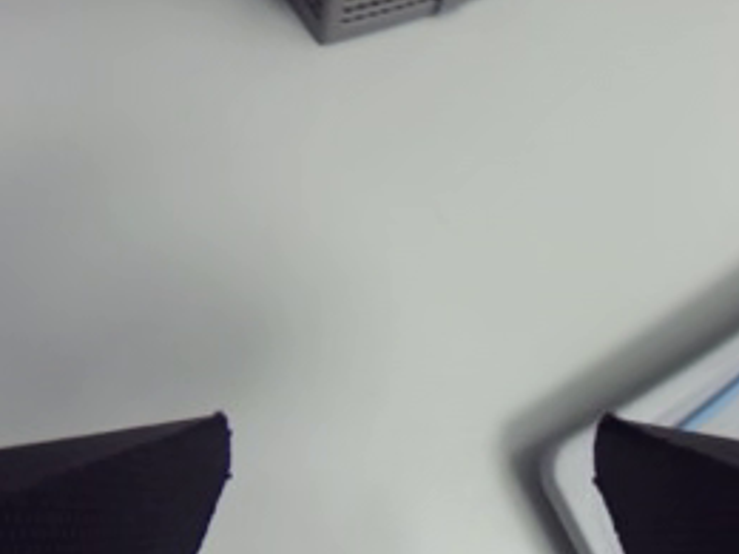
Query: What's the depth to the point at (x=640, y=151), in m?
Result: Approximately 0.305 meters
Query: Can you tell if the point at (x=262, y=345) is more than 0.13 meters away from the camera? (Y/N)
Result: Y
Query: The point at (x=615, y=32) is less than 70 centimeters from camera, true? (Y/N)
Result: Y
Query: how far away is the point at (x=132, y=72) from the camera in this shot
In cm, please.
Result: Approximately 28.5 centimeters
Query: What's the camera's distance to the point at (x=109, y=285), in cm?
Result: Approximately 24.9 centimeters
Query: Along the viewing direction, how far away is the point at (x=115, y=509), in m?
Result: Approximately 0.069 meters
